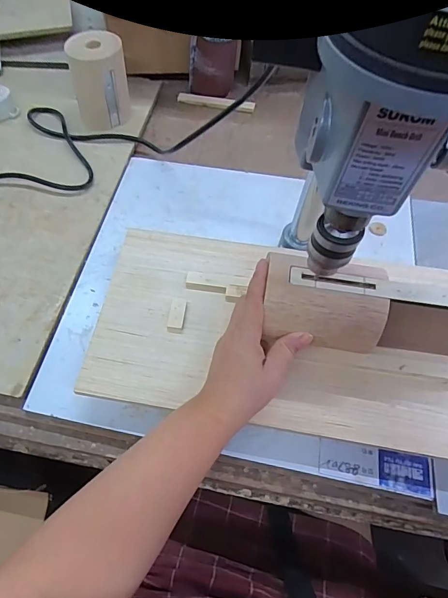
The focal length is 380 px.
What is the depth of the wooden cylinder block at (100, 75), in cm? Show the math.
Edges: (88, 30), (111, 129)
Physical size: about 15.4 cm
Apparent size = sqrt((111 - 88)^2 + (129 - 30)^2) = 102 px
Distance from the camera = focal length * physical size / apparent size = 380 * 15.4 / 102 = 57.4 cm
